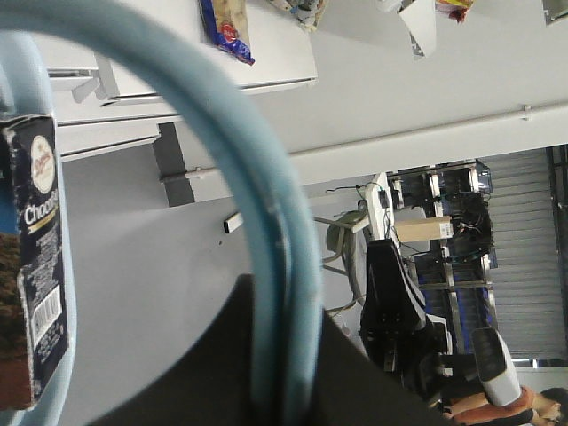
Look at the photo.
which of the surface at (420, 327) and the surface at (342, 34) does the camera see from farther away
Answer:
the surface at (342, 34)
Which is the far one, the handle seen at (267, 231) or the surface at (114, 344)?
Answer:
the surface at (114, 344)
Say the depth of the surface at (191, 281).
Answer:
approx. 1.8 m
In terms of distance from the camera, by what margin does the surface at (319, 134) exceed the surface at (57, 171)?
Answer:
approx. 1.2 m
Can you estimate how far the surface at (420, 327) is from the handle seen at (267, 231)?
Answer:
approx. 0.3 m
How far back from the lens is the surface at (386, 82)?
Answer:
approx. 1.3 m
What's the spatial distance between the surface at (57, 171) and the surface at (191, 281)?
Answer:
approx. 1.7 m
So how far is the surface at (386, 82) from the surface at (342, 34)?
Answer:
approx. 0.2 m
